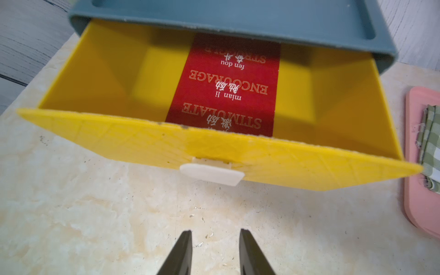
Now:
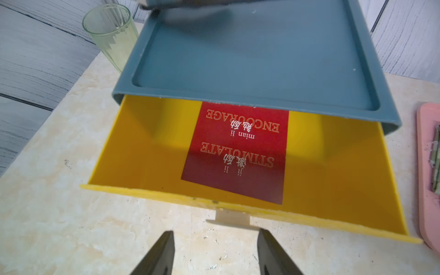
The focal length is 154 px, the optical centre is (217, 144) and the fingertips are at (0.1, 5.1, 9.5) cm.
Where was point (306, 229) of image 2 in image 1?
[295, 208]
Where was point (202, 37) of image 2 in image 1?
out of view
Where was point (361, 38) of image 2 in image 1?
out of view
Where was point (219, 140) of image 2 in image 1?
[202, 101]
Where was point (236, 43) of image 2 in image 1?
out of view
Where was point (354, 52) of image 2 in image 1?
out of view
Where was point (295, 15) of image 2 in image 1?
out of view
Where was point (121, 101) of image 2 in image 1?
[83, 31]
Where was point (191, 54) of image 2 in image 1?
out of view
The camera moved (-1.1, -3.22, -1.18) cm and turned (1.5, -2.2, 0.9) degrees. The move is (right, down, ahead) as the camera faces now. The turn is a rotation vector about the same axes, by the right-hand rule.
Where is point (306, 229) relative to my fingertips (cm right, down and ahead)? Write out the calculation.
In image 1: (295, 208)
Lens distortion: small
With the camera's turn undone = (295, 208) rotated by (-1.5, 2.2, -0.9) degrees = (305, 213)
Disparity in y = 213 − 229 = -16 px
Pixels from centre = 213 − 144 = 69 px
Depth = (focal length × move down − pixels from centre × move ahead) / disparity = (154 × (-3.22) − 69 × (-1.18)) / (-16) = (-495.88 − (-81.42)) / (-16) = -414.46 / (-16) = 25.9 cm
Right of the camera ≈ 15.1 cm
Down from the camera ≈ 13.4 cm
Offset = (right, down, depth) − fingertips = (15.1, 13.4, 25.9) − (0.1, 5.1, 9.5) = (15.0, 8.3, 16.4) cm
If I closed now, would that point be between the fingertips? no
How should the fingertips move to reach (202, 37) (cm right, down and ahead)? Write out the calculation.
In image 1: out of view, so can't triangulate
Depth by eye ≈ 13.1 cm
Right of the camera ≈ -1.2 cm
Down from the camera ≈ -8.5 cm
Offset = (right, down, depth) − fingertips = (-1.2, -8.5, 13.1) − (0.1, 5.1, 9.5) = (-1.3, -13.6, 3.6) cm
If I closed now, would that point be between the fingertips? no
